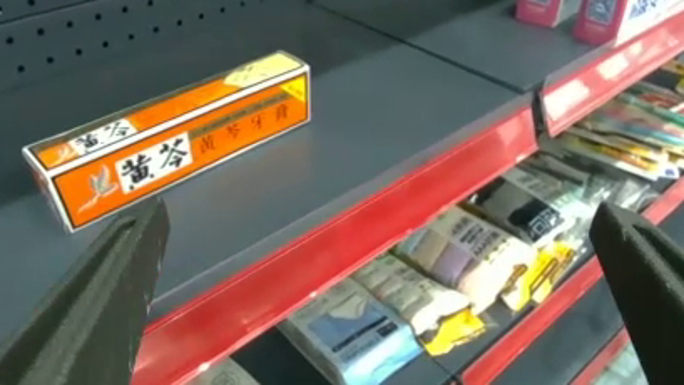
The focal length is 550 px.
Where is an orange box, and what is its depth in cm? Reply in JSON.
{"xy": [169, 138], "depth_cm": 34.0}
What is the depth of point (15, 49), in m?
0.466
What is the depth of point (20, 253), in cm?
32.2
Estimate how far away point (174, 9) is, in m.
0.535
